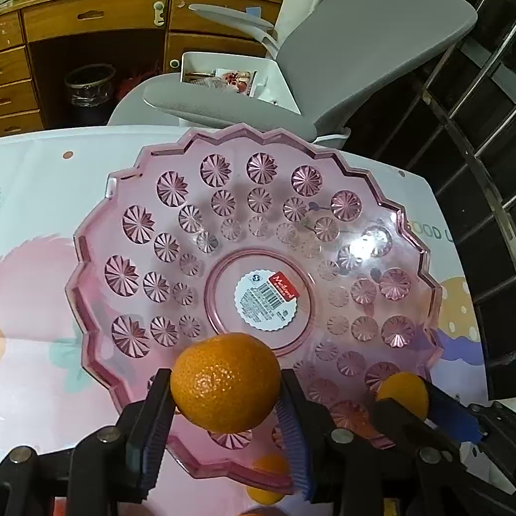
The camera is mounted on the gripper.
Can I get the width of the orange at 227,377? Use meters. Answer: ~0.038 meters
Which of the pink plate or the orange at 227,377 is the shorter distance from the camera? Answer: the orange
